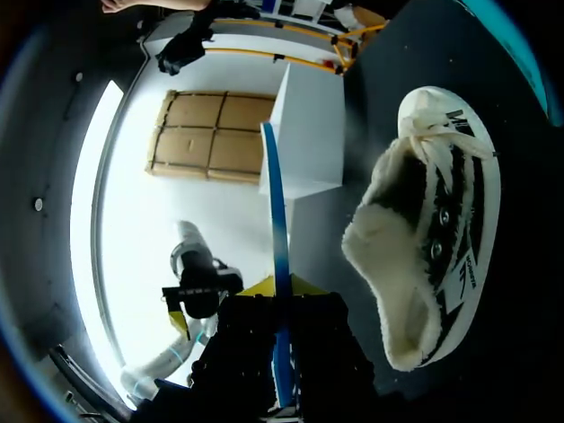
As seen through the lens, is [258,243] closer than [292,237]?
No

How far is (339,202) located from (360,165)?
0.092m

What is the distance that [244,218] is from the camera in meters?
1.526

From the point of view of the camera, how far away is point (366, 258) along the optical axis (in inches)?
5.06

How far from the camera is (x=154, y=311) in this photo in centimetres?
135.0

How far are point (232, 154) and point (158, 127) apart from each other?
0.767 m

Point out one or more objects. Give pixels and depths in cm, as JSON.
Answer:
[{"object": "white box", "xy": [311, 139], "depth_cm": 35.4}, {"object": "insole", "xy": [277, 256], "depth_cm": 10.0}]

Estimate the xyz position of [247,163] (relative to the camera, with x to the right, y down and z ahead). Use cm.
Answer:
(-26.4, -36.9, 140.1)

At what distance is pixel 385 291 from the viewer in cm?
12.1

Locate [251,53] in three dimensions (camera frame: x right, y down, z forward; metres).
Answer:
(-0.228, -1.178, 1.041)

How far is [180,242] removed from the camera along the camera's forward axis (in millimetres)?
352

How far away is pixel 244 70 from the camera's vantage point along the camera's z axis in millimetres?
1500

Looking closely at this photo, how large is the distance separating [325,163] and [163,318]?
1950mm

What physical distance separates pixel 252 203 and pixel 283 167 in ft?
3.994

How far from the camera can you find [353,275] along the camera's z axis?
0.284 m

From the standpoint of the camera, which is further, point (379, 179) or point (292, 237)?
point (292, 237)

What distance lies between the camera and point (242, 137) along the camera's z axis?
1.392 metres

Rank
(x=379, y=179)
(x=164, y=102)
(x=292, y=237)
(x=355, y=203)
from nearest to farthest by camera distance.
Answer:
(x=379, y=179)
(x=355, y=203)
(x=292, y=237)
(x=164, y=102)
